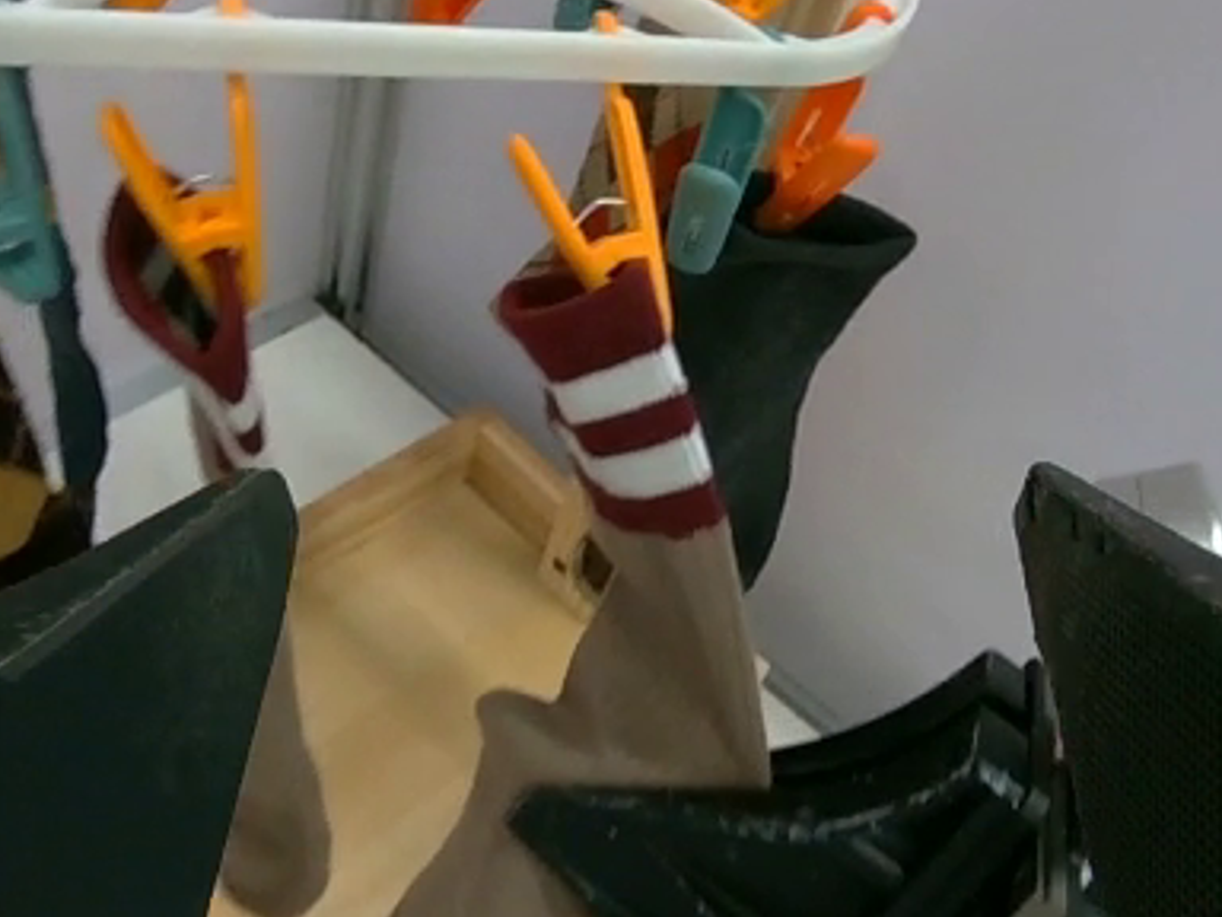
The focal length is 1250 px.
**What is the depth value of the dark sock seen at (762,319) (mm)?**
357mm

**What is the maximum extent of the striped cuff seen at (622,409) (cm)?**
6.3cm

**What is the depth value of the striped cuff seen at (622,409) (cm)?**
28.1cm

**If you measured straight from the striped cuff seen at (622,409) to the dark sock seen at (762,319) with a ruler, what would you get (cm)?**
8.9cm

